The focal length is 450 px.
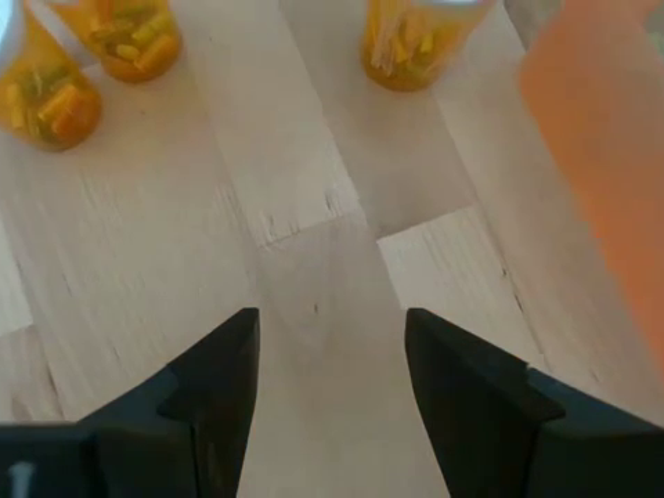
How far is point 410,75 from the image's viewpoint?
178 mm

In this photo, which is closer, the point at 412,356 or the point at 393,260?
the point at 412,356

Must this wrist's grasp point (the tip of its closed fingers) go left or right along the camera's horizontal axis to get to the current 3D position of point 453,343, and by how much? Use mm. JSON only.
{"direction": "right", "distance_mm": 20}

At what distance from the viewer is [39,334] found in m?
0.167

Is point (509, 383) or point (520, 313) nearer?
point (509, 383)

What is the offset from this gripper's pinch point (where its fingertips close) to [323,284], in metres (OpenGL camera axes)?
(-0.006, 0.005, -0.069)

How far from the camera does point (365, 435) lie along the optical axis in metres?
0.173

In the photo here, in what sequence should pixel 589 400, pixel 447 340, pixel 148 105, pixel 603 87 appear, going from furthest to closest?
pixel 148 105 → pixel 603 87 → pixel 447 340 → pixel 589 400

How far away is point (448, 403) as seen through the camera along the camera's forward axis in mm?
85

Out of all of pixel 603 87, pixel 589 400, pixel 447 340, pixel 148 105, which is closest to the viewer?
pixel 589 400

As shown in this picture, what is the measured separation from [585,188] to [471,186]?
4.4cm

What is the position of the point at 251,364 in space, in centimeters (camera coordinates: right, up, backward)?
(-1.6, -2.3, -8.7)

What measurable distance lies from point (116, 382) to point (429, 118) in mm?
164

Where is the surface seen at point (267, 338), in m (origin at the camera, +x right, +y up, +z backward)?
(-0.025, -0.035, -0.174)

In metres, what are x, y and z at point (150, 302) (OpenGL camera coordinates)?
(-0.072, -0.021, -0.172)

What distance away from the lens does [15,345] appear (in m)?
0.165

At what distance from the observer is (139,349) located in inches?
6.66

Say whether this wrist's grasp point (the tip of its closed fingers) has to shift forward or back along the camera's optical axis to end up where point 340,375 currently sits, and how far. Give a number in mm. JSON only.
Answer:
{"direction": "forward", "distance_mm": 65}

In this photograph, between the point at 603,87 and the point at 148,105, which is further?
the point at 148,105

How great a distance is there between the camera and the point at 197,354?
76 millimetres

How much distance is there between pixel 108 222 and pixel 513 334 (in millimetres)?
167

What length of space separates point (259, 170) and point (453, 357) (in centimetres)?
12.3

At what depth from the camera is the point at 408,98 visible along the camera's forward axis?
19.1 centimetres

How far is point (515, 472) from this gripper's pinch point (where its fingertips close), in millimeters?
52

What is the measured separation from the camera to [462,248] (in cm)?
18.5

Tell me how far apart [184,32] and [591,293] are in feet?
0.655

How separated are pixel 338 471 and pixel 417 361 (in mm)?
94
